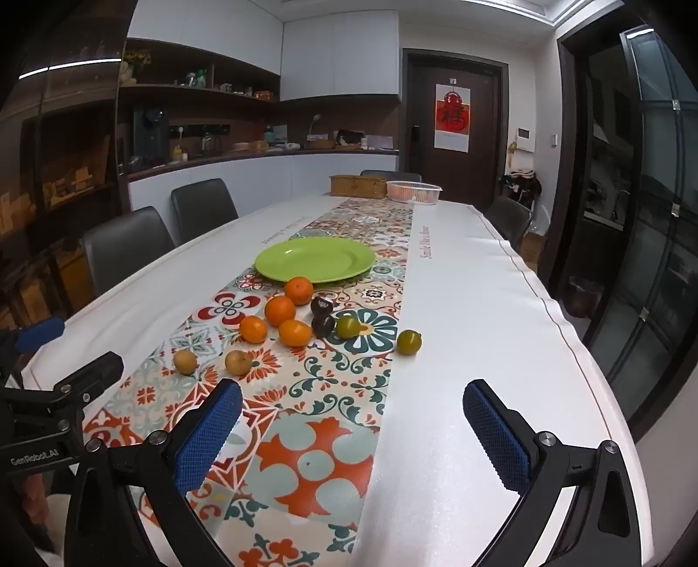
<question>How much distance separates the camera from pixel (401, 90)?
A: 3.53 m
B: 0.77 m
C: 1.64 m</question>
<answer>C</answer>
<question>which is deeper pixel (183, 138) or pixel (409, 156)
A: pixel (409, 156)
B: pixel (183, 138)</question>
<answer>A</answer>
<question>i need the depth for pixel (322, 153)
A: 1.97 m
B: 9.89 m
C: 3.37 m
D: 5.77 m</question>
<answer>A</answer>
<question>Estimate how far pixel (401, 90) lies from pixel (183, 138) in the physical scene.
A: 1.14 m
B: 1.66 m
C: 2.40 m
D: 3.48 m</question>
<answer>B</answer>
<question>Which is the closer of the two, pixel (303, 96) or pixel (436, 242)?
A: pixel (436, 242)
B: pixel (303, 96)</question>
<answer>A</answer>
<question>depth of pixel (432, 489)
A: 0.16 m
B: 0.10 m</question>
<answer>A</answer>
